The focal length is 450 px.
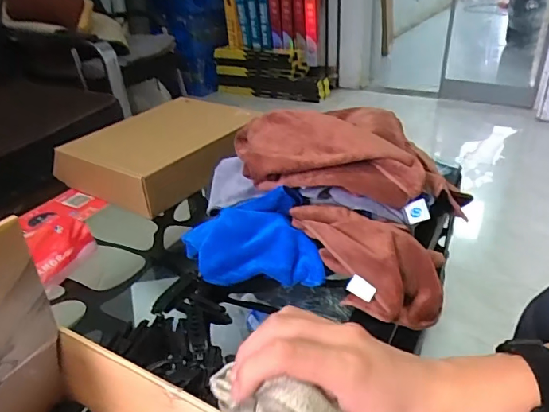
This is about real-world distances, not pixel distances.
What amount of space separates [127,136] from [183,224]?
1.077 feet

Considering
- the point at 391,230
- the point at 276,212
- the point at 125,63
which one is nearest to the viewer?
the point at 391,230

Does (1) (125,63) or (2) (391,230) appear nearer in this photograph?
(2) (391,230)

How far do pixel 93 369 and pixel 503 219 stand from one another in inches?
63.00

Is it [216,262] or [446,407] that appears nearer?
[446,407]

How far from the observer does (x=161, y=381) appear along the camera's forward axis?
38.9cm

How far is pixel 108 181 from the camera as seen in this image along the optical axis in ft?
2.864

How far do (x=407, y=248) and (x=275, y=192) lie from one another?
19.2cm

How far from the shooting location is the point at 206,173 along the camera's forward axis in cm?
94.0

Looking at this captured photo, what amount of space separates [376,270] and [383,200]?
0.402 feet

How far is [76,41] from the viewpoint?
1978mm

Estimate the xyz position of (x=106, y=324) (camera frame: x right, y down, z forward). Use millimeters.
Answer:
(-227, 160, 609)

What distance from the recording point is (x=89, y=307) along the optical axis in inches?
25.02

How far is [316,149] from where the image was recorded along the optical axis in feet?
2.038

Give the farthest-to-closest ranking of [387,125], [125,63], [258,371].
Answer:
[125,63]
[387,125]
[258,371]

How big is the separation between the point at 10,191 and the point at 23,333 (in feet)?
3.953

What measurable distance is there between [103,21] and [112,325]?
2354 millimetres

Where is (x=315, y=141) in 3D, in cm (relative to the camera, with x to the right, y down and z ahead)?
(5.7, -9.0, 63.1)

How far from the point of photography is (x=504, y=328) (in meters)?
1.146

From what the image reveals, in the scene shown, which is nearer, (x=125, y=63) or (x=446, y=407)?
(x=446, y=407)

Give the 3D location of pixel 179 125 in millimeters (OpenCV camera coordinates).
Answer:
(-235, -200, 1120)

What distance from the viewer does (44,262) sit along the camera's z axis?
2.245 ft

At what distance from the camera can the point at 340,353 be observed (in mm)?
262
